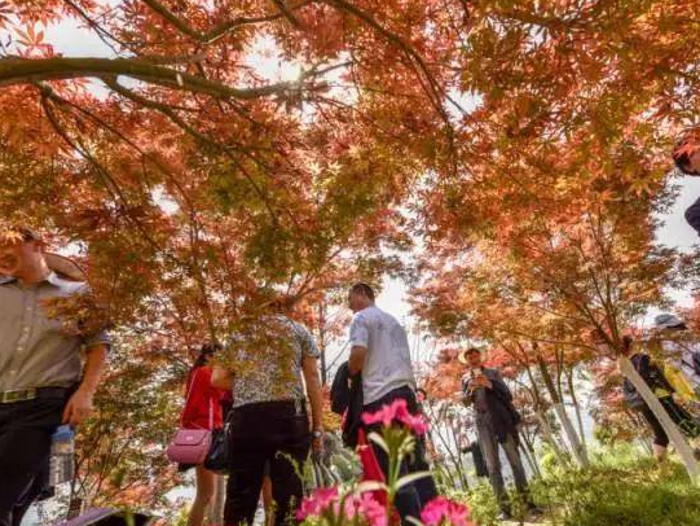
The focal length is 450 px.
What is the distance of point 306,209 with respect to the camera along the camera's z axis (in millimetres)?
3150

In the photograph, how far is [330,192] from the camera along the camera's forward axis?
3.17 meters

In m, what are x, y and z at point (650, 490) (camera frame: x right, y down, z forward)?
(2.16, 1.63, 3.16)

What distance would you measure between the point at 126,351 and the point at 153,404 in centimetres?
118

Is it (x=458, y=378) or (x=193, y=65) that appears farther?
(x=458, y=378)

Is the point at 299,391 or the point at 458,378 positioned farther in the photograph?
the point at 458,378

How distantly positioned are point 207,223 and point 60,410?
262 centimetres

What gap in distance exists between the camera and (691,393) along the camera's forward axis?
549 cm

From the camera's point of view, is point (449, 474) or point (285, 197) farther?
point (449, 474)

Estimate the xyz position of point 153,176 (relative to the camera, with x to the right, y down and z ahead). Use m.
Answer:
(-1.31, -0.58, 3.06)

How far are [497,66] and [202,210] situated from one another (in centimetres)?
237

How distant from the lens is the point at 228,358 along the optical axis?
2.36 metres

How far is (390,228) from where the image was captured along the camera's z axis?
7.33m

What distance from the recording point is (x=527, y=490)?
14.0 feet

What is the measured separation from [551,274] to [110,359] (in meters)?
6.80

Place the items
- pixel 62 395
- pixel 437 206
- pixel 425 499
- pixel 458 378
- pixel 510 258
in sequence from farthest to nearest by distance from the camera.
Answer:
pixel 458 378
pixel 510 258
pixel 437 206
pixel 425 499
pixel 62 395

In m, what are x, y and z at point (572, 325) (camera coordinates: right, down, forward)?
(2.67, 0.75, 5.30)

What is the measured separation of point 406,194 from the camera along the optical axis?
155 inches

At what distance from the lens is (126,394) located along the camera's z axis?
7.63m

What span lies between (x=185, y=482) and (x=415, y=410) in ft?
29.0

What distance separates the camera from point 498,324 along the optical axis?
222 inches

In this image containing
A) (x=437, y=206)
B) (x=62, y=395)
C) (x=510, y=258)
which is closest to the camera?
(x=62, y=395)

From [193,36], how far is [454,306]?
5.27 m
